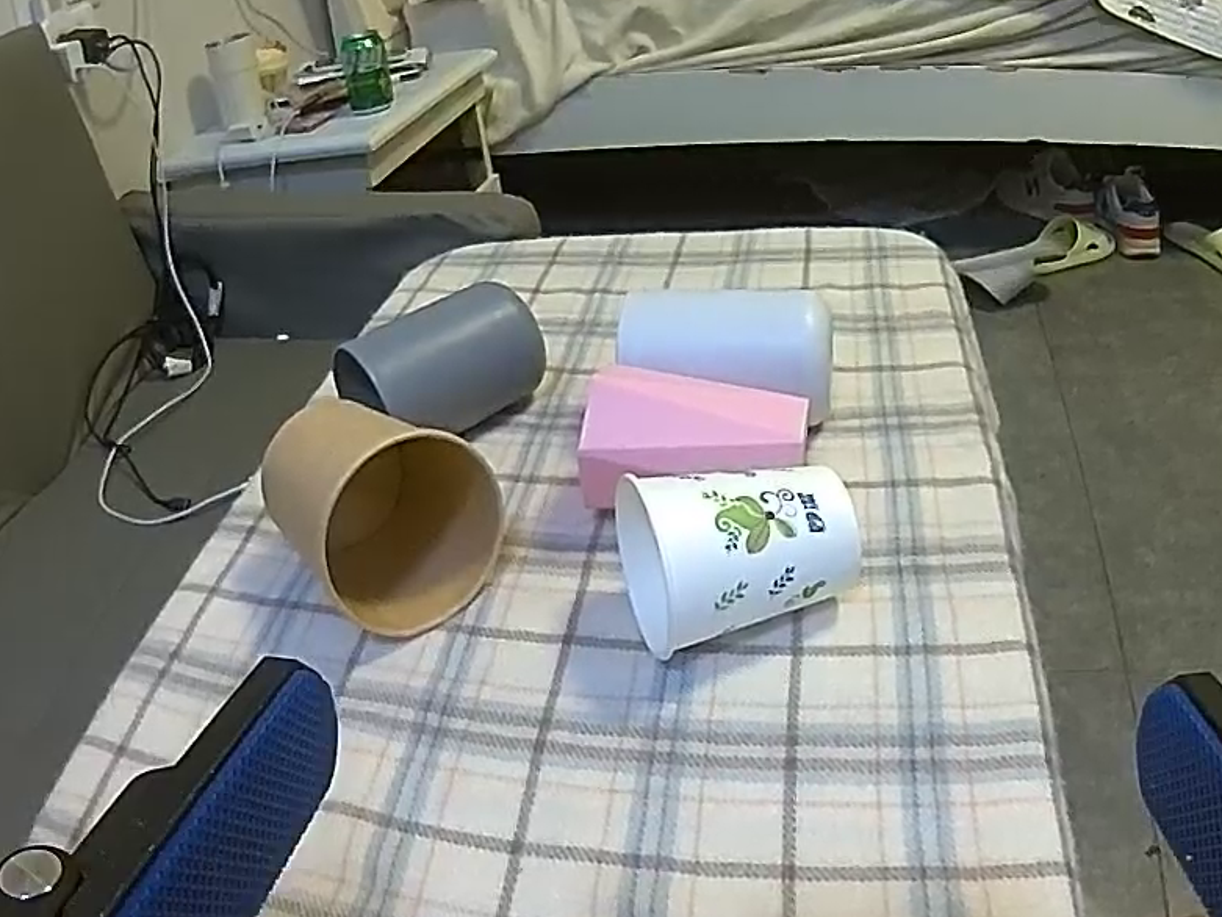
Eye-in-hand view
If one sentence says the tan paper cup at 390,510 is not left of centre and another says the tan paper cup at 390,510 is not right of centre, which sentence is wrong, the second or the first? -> The first.
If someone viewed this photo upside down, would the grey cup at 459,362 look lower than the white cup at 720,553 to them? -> Yes.
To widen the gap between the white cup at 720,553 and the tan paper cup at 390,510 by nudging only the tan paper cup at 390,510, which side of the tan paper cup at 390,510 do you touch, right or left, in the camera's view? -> Right.
